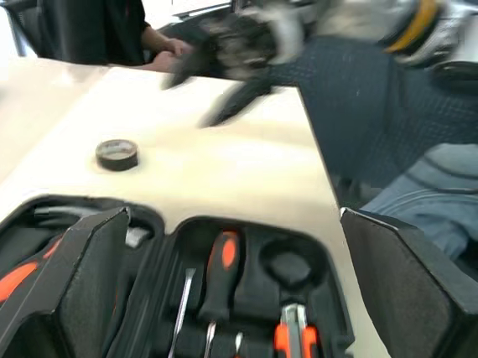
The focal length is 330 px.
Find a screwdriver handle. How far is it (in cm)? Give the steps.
Location: (223, 263)
Opposite edges: (206, 274), (235, 279)
Size in pixels = √((235 − 206)² + (279 − 274)²) = 29 px
True size ≈ 2.3 cm
Distance from the camera = focal length × true size ÷ size in pixels = 330 × 2.3 ÷ 29 = 26.2 cm
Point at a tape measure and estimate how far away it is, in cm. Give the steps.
Location: (117, 155)
Opposite edges: (96, 155), (137, 155)
Size in pixels = 137 − 96 = 41 px
True size ≈ 4.9 cm
Distance from the camera = focal length × true size ÷ size in pixels = 330 × 4.9 ÷ 41 = 39.4 cm
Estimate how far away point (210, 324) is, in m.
0.234
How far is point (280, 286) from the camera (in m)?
0.268
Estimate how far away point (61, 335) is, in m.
0.061
